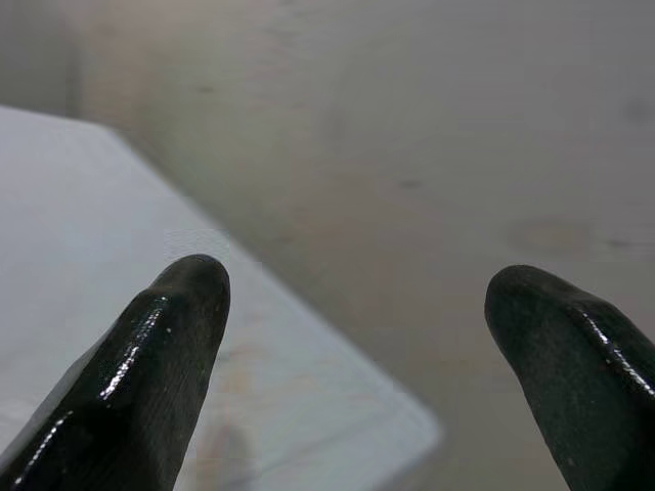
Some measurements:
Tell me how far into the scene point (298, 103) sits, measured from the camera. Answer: 0.762 m
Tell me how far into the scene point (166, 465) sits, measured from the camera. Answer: 0.069 m
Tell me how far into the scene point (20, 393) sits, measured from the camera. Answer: 0.225 m
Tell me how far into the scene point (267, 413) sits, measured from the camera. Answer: 0.264 m
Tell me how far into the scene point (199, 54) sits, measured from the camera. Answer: 0.888 m
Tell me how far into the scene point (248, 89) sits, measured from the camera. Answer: 0.803 m
